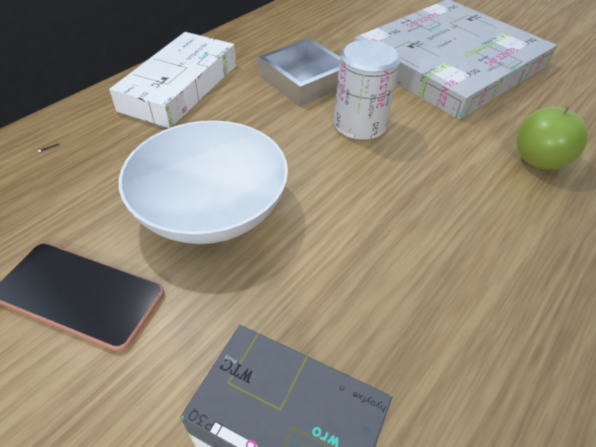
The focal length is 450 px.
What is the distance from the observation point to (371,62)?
1.779 feet

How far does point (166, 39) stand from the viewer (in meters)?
0.91

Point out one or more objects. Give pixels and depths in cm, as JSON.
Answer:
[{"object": "box", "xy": [460, 56], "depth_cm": 70.3}, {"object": "tray", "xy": [302, 68], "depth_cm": 73.5}, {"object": "bowl", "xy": [203, 181], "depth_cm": 55.2}]

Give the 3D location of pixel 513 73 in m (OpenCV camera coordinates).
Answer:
(0.327, -0.228, 0.685)

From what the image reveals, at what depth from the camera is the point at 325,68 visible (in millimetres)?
730

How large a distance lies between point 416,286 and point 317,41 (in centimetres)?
52.3

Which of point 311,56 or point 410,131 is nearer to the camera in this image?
point 410,131

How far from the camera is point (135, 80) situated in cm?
63.7

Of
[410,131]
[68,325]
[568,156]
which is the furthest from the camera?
[410,131]

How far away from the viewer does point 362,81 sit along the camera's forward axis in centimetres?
54.9

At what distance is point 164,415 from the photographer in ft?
1.23

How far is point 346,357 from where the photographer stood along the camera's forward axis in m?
0.41

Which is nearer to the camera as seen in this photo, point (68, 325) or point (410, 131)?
point (68, 325)

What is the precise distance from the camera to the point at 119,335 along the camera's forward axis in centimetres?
41.1

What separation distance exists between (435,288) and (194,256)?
254 millimetres

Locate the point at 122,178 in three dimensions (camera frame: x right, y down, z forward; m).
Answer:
(-0.186, -0.048, 0.478)

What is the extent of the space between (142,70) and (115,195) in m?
0.22

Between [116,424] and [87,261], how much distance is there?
172 mm
